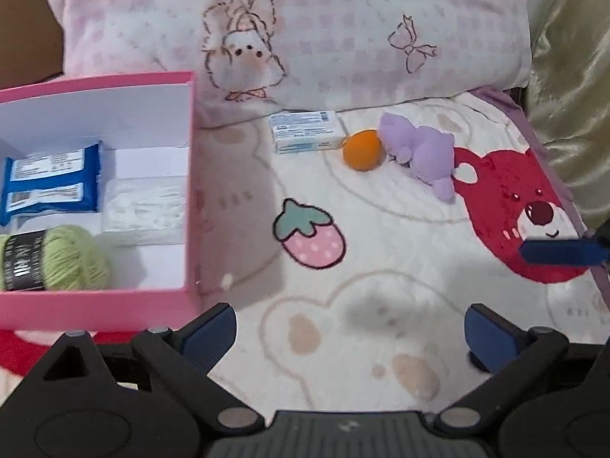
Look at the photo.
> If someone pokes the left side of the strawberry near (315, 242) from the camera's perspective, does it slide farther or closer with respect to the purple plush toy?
closer
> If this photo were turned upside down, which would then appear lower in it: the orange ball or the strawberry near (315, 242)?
the orange ball
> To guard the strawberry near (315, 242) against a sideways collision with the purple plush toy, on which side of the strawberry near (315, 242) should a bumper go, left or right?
right
